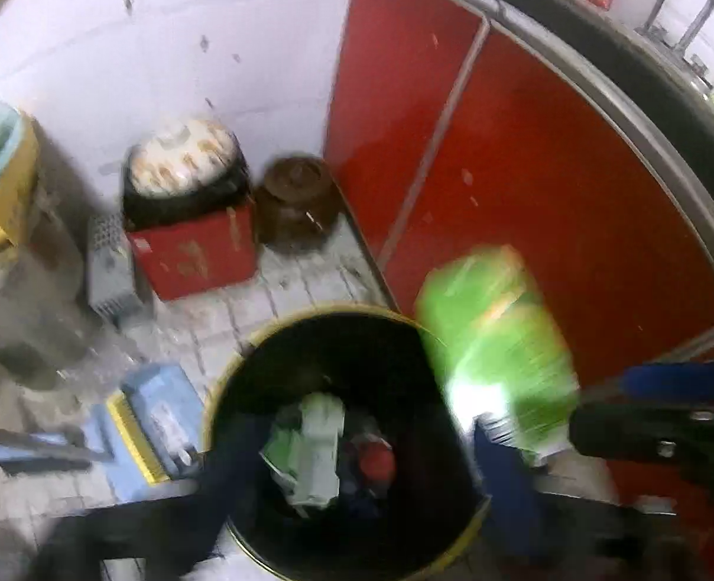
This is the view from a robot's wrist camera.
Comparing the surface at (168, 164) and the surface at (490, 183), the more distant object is the surface at (168, 164).
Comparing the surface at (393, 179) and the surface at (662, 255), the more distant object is the surface at (393, 179).
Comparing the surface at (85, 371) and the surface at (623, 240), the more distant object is the surface at (85, 371).
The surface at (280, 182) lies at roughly seventy-eight centimetres from the camera.
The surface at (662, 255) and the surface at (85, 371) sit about one hundred one centimetres from each other.
